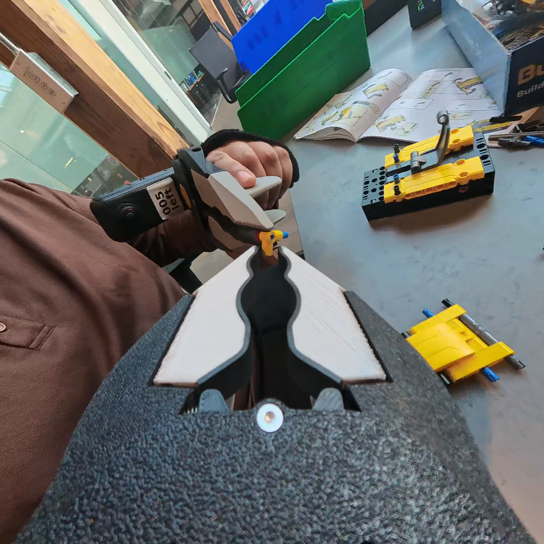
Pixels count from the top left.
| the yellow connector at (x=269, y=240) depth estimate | 138 mm |
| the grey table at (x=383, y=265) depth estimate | 227 mm |
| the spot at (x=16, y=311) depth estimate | 205 mm |
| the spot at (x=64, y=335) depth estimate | 217 mm |
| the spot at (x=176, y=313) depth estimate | 85 mm |
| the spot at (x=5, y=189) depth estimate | 265 mm |
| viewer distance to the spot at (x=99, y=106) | 688 mm |
